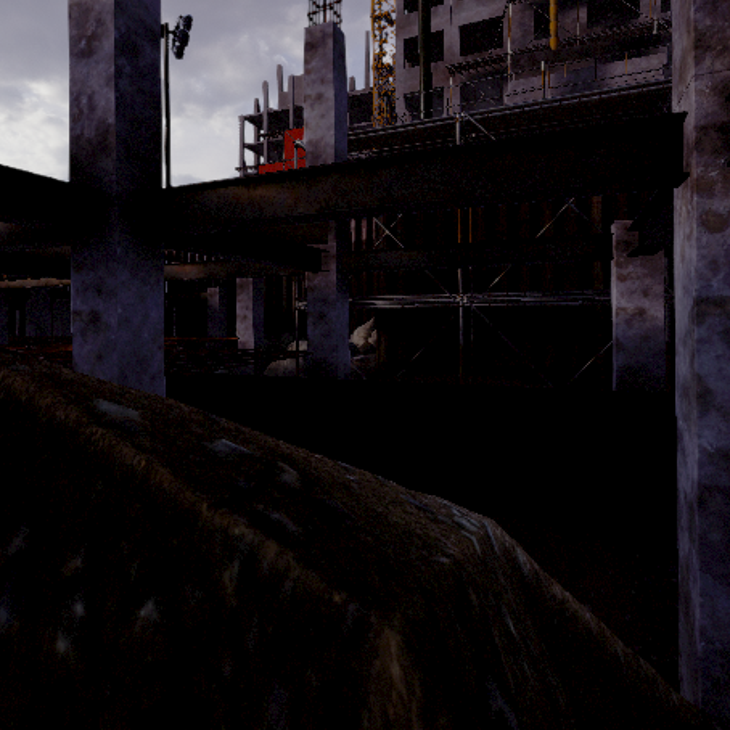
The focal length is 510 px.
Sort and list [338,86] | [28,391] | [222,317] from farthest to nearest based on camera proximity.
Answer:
[222,317]
[338,86]
[28,391]

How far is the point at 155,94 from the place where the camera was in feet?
15.7

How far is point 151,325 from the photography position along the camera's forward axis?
4953mm

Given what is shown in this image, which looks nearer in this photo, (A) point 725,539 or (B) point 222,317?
(A) point 725,539

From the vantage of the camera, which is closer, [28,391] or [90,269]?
[28,391]

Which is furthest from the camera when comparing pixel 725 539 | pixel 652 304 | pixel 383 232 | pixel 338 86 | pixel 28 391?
pixel 383 232

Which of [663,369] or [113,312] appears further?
[663,369]

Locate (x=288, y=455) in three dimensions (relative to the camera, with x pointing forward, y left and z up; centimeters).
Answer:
(128, 19, -22)

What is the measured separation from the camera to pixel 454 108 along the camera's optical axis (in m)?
35.2

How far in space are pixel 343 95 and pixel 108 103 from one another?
5.84 m

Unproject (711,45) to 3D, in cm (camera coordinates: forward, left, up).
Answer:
(285, -191, 179)

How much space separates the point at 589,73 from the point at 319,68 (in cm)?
936

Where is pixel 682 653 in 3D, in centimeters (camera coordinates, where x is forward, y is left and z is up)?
(370, -203, -184)

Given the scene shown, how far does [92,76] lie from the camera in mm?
4413

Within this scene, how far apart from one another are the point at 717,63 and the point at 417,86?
125 feet

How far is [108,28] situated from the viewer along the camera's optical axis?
4.30 m

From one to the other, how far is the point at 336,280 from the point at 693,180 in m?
6.67

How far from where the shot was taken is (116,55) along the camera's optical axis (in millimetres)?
4318

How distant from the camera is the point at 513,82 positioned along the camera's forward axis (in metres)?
14.9

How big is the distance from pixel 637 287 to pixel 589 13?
37.6 meters

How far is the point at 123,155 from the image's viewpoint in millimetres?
4470

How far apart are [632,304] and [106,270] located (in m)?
6.91

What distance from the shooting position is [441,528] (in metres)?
1.33
